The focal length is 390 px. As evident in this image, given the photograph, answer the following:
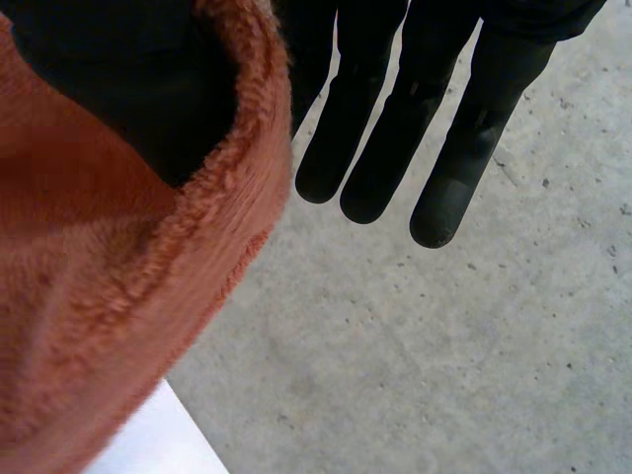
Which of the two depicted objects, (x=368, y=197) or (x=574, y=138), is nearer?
(x=368, y=197)

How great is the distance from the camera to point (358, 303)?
543mm

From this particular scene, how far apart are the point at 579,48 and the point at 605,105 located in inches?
3.42

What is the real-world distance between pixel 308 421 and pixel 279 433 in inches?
1.74

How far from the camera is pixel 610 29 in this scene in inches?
20.91

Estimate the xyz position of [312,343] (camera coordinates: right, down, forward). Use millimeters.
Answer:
(0, 154, 546)

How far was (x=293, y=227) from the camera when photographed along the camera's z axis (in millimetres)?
558

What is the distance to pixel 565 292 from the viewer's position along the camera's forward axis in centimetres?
51.8

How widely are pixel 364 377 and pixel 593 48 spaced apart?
553 millimetres

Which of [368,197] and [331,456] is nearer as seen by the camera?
[368,197]

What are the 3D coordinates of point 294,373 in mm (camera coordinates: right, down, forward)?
(-25, 197, 546)

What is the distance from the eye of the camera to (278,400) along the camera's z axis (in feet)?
1.791

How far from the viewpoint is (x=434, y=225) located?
118 millimetres

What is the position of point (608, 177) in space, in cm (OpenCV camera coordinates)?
(40.0, -7.6, 52.0)

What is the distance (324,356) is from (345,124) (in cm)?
46.0

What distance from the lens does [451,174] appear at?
0.391ft

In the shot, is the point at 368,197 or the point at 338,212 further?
the point at 338,212

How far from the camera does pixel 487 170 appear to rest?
1.758 feet

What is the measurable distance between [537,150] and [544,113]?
5.4 centimetres

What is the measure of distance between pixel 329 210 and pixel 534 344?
331mm

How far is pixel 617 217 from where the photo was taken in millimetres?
516
